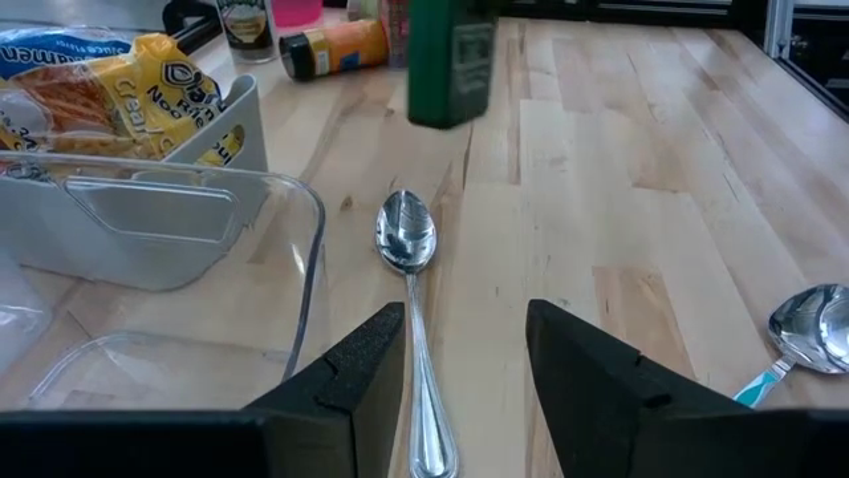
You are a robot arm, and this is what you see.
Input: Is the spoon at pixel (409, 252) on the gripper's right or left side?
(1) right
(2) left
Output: 2
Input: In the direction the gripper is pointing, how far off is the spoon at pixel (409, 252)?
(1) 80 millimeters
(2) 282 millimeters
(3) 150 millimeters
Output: 3
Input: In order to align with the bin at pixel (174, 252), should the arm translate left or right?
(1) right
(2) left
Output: 2
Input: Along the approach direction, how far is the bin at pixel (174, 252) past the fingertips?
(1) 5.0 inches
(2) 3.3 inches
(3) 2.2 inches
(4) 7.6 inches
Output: 1
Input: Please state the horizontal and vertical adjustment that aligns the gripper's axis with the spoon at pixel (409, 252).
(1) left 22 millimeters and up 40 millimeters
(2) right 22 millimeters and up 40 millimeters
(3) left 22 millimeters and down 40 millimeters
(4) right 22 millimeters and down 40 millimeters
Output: 3
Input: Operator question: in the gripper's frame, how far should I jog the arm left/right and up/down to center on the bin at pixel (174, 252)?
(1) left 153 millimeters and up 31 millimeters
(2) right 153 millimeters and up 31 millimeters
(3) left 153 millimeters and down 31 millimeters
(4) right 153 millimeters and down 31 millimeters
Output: 3
